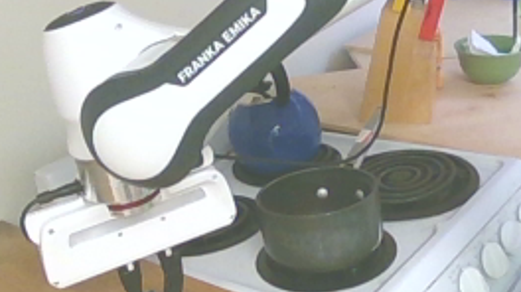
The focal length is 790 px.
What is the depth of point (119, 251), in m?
0.790
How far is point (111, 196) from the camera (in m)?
0.748
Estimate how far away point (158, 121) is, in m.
0.607
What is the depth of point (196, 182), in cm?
80.0
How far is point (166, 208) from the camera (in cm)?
80.2
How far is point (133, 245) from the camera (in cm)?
79.5
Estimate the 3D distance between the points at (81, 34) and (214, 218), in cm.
24.1
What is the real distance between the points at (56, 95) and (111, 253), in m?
0.169
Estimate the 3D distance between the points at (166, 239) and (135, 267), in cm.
4.3
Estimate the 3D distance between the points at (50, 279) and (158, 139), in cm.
24.6
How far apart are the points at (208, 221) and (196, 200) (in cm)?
2.9
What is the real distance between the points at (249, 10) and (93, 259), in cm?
33.8
